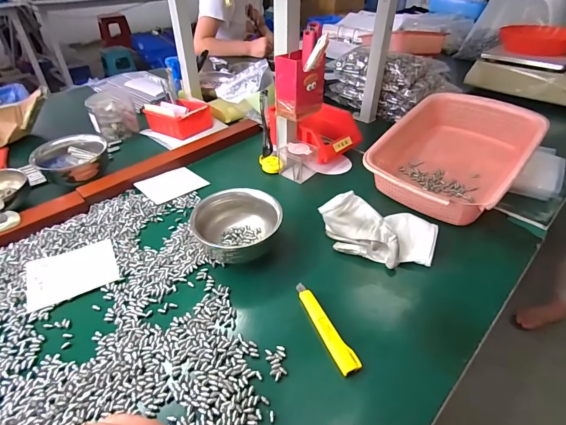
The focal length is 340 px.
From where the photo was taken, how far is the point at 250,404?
336mm

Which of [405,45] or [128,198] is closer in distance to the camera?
[128,198]

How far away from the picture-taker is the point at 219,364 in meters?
0.367

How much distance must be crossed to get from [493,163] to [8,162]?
3.302ft

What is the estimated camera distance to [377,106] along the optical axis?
0.847 m

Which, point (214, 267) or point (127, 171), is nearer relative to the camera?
point (214, 267)

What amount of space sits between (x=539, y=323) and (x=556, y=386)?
0.514 m

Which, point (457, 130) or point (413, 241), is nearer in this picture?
point (413, 241)

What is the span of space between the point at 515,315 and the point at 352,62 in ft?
3.624

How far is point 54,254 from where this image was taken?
493mm

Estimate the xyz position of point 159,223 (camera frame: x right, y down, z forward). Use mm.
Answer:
(-206, 19, 557)

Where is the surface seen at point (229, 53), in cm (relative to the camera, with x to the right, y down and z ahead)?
(-20.8, -61.3, 129.0)

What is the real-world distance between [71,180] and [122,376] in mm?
390

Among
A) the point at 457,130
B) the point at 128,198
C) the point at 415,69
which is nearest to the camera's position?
the point at 128,198

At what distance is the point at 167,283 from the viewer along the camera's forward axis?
0.456 metres

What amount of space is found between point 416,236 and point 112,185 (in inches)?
20.82

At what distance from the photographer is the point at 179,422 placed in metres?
0.325

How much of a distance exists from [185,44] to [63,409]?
71.7 cm

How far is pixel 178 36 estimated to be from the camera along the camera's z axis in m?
0.751

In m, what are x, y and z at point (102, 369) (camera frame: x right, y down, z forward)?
(-0.196, 0.170, 0.364)

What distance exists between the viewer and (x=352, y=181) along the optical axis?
653 millimetres

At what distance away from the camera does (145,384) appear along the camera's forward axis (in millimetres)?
352

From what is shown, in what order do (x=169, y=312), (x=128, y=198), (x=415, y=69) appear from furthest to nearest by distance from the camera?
(x=415, y=69), (x=128, y=198), (x=169, y=312)
